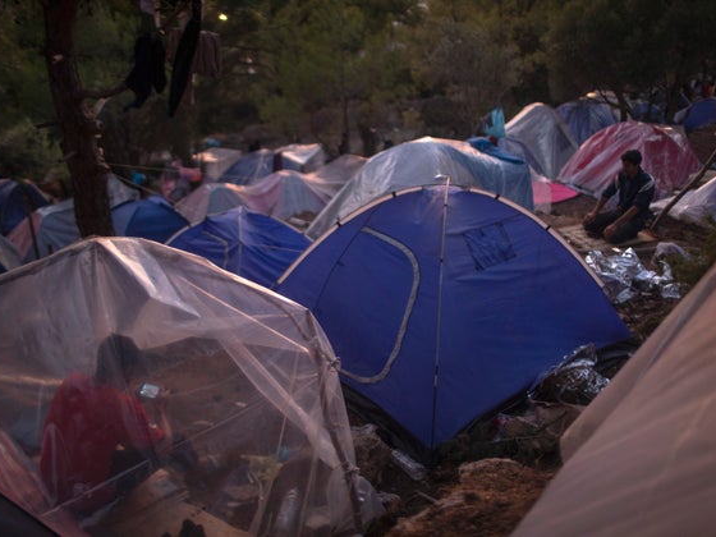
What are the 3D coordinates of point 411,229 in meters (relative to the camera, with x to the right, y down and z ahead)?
(0.44, -0.33, 5.55)

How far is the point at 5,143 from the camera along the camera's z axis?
1211 cm

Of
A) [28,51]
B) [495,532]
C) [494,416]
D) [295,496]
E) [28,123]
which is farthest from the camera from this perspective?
[28,51]

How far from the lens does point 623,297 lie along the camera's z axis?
6.91m

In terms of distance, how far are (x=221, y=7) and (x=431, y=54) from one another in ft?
20.5

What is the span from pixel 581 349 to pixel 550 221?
596 centimetres

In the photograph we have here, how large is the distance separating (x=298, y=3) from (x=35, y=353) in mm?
22442

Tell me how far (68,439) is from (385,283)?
294 cm

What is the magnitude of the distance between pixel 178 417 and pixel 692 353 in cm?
249

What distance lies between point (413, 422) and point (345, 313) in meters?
1.16

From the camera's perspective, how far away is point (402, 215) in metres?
5.68

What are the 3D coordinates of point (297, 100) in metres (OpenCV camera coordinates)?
(-1.89, -5.23, 20.69)

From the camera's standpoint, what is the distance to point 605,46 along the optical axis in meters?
15.3

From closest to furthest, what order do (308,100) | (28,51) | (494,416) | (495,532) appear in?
(495,532) → (494,416) → (28,51) → (308,100)

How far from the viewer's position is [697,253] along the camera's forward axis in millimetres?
6087

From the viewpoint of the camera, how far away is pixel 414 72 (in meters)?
21.4

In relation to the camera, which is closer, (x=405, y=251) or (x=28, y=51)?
(x=405, y=251)

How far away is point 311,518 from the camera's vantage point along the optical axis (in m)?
3.59

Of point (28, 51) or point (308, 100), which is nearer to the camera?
point (28, 51)

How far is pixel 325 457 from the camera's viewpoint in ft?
12.1

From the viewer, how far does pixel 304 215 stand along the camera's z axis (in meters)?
14.8

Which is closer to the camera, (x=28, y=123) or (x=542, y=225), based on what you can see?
(x=542, y=225)

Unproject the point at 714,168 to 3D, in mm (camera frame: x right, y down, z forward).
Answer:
(7007, -1975, 13011)
